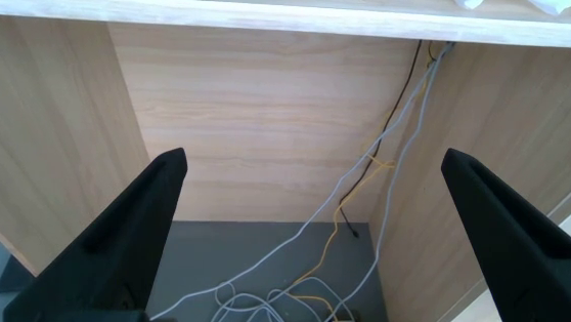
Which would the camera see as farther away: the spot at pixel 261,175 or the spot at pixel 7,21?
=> The farther one is the spot at pixel 261,175.
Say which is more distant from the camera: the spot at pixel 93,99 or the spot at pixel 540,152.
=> The spot at pixel 93,99 is further.
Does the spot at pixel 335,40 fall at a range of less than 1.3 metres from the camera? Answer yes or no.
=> yes
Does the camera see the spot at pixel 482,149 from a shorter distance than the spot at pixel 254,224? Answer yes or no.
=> yes
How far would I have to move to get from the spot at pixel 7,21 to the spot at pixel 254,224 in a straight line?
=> Best guess: 0.895 metres.
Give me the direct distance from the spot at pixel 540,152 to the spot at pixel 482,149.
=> Approximately 0.136 metres.
